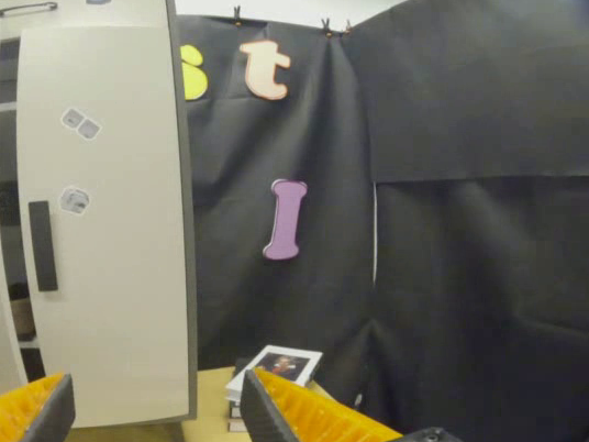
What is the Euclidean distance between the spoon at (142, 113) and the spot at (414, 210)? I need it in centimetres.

I can't find the spoon in this picture.

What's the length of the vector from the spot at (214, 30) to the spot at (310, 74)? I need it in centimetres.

39.7 cm

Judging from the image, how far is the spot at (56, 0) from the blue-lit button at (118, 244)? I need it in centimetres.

I can't see the blue-lit button here.

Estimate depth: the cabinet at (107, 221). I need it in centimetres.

43.8 cm

